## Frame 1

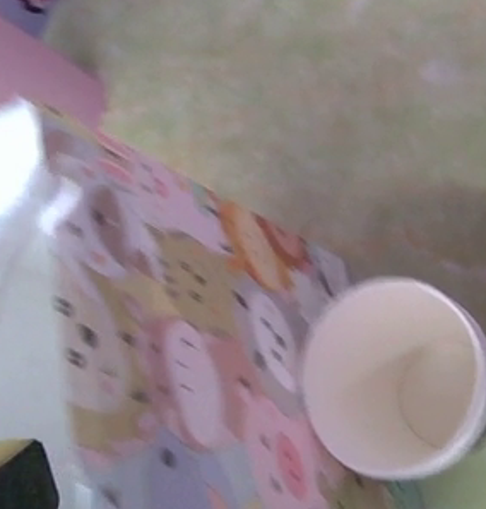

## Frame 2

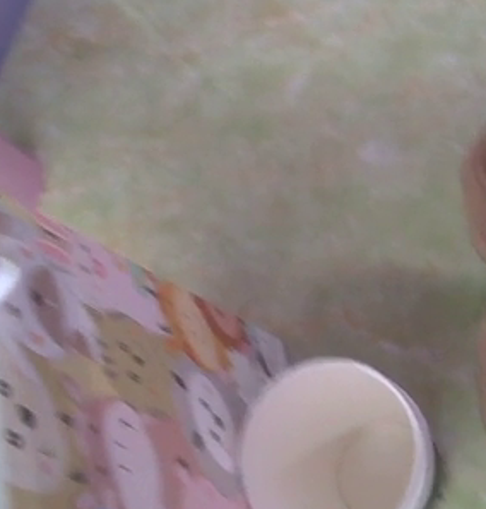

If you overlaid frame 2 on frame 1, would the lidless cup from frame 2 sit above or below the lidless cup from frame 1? below
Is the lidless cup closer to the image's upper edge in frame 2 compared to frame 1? no
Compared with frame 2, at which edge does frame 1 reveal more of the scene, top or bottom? bottom
